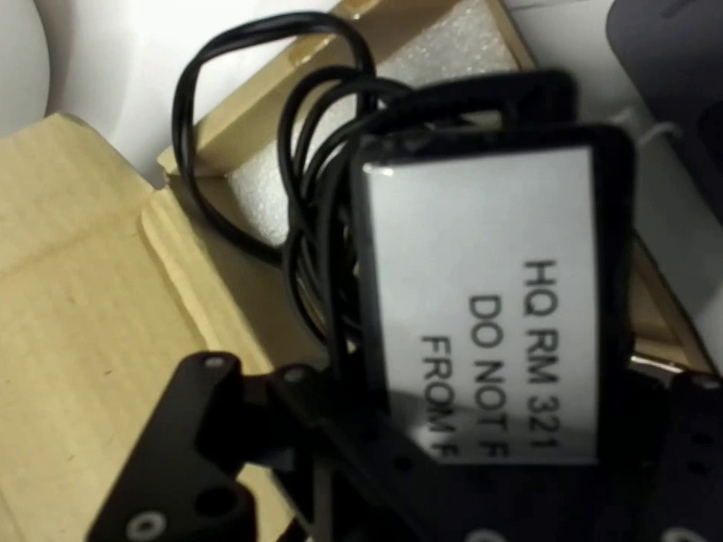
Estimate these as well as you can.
point 233,491 distance to camera ... 8.9 centimeters
point 547,461 to point 663,347 dist ... 9.3 centimeters
camera-to-point 147,321 distance ... 18.7 centimeters
d(point 90,360, point 147,321) ... 2.2 centimeters
closest to lens, point 90,360 or point 547,461 ... point 547,461
point 663,347 vs point 661,506 nearer camera ... point 661,506
depth at point 140,251 ... 18.9 centimeters
